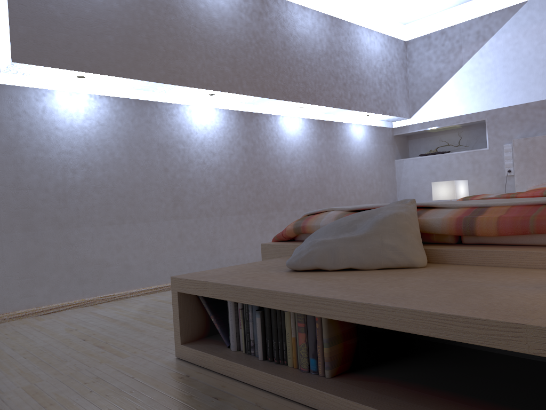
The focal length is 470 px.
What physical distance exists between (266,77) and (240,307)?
2464 mm

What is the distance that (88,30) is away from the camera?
9.00 feet

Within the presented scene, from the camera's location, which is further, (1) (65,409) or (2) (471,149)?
(2) (471,149)

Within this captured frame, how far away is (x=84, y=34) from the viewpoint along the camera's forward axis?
2725 mm

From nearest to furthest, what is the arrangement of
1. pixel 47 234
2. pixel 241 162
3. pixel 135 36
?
pixel 47 234, pixel 135 36, pixel 241 162

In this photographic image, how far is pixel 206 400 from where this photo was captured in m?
1.36

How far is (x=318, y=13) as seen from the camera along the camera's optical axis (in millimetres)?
4129

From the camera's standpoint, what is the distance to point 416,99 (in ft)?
16.5

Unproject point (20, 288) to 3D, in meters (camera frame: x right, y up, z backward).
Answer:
(-1.41, -0.46, -2.65)

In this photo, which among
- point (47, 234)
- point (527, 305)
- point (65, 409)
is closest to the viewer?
point (527, 305)

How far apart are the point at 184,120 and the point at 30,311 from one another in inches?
63.0

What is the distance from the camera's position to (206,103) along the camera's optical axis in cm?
355

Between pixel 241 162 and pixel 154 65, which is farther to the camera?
pixel 241 162

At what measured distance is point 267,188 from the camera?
3.94 m

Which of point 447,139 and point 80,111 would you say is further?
point 447,139

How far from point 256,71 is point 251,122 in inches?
16.8

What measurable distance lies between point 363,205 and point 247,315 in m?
0.98

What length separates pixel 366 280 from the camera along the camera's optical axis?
4.66 ft

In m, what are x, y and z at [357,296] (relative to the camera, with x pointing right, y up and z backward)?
(0.21, -0.23, -1.20)

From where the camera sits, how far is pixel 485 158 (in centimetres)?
452

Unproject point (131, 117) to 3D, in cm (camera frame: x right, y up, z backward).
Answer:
(-94, 58, -314)

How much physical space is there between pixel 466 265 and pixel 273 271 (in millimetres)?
664

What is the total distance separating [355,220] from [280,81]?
7.39 feet
